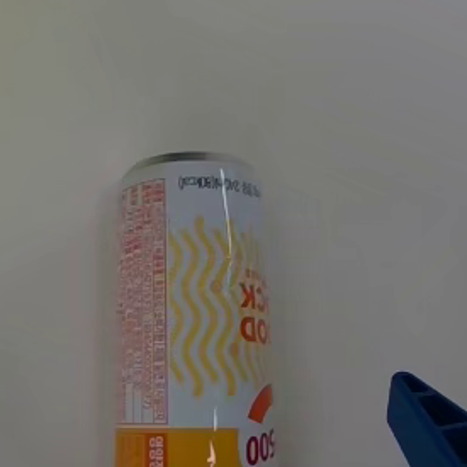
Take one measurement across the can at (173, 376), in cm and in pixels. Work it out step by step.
Actual span ≈ 4.9 cm
Edges: (118, 376), (274, 376)
Apparent span = 274 − 118 = 156 px
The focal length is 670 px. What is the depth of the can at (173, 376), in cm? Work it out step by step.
Distance from the camera = focal length × actual span / apparent span = 670 × 4.9 / 156 = 21.0 cm
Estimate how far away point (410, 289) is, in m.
0.245
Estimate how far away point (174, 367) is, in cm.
20.0
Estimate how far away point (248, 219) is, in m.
0.219
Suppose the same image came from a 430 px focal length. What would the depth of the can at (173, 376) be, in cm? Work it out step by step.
Distance from the camera = focal length × actual span / apparent span = 430 × 4.9 / 156 = 13.5 cm
